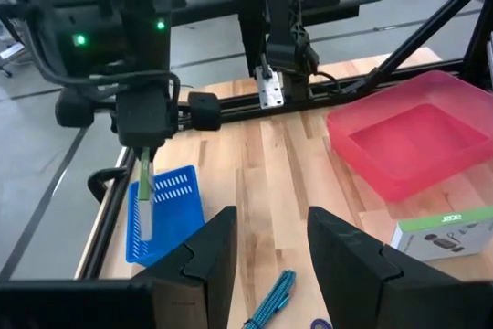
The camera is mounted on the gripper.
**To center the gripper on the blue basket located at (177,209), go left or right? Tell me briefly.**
Left!

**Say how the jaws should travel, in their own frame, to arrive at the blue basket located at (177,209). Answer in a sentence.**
The fingertips will meet the blue basket located at (177,209) after a gripper-frame move of 13.2 centimeters to the left, 19.1 centimeters down and 36.4 centimeters forward.

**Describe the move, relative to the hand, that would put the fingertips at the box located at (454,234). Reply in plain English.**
Should be 23.5 centimeters to the right, 13.8 centimeters down and 20.3 centimeters forward.

